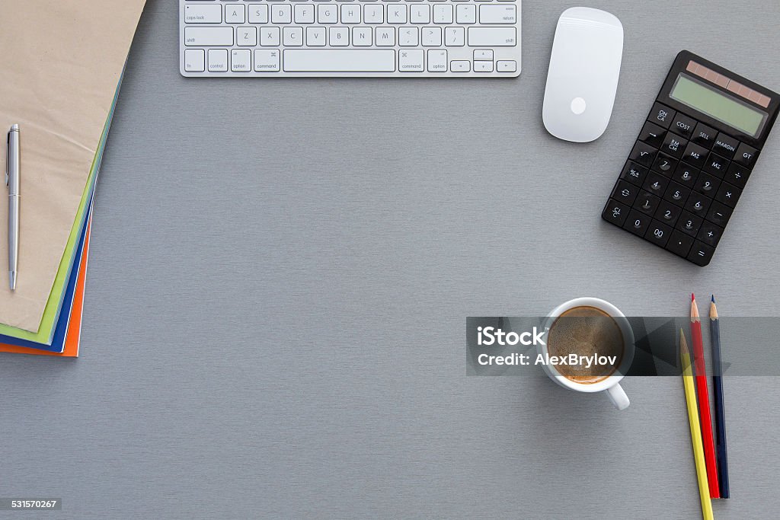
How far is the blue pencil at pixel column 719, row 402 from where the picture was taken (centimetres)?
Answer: Close to 65.8 cm.
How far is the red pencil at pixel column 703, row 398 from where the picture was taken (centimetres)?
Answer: Close to 65.8 cm.
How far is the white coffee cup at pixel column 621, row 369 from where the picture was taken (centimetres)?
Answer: Close to 63.8 cm.
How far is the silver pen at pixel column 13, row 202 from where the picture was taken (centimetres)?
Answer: Close to 64.4 cm.
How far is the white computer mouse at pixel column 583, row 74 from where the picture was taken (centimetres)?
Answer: Close to 66.2 cm.
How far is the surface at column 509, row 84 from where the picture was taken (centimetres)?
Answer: Close to 67.4 cm.
